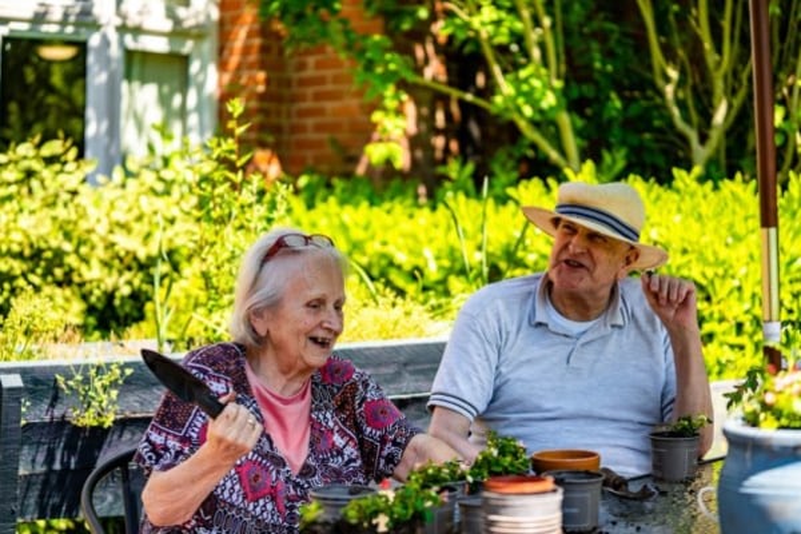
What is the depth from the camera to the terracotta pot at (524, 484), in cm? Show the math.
Edges: (483, 484), (555, 484)
Real size parallel to the image plane: about 11.5 cm
Apparent size = 555 - 483 = 72 px
Focal length: about 2080 px
Distance = focal length * real size / apparent size = 2080 * 11.5 / 72 = 332.2 cm
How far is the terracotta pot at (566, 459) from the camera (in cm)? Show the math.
Edges: (532, 462), (601, 459)
Real size parallel to the image plane: about 12.8 cm
Apparent size = sqrt((601 - 532)^2 + (462 - 459)^2) = 69 px
Distance = focal length * real size / apparent size = 2080 * 12.8 / 69 = 385.9 cm
